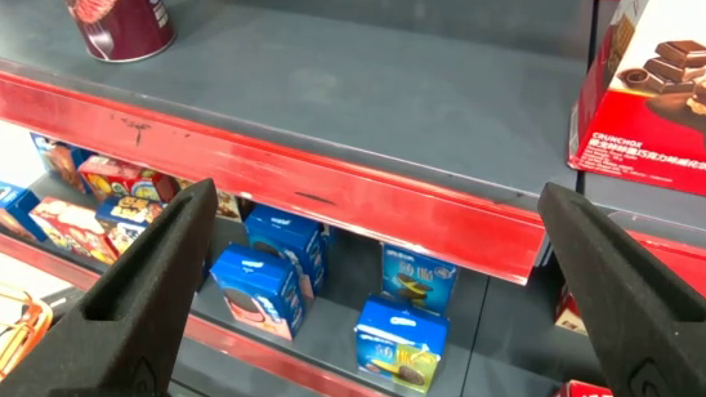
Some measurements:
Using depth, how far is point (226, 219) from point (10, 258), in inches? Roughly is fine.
17 in
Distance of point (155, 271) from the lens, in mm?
84 mm
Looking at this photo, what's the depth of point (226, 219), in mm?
730 mm
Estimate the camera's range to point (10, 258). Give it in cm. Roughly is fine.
78 cm
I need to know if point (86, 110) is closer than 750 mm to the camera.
Yes
